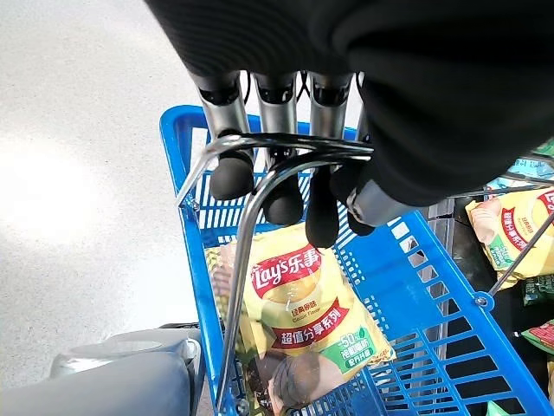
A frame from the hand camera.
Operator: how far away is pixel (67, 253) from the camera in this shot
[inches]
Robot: 23.3 inches
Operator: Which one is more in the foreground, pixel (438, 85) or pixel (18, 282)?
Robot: pixel (438, 85)
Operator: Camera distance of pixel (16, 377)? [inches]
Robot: 19.9 inches
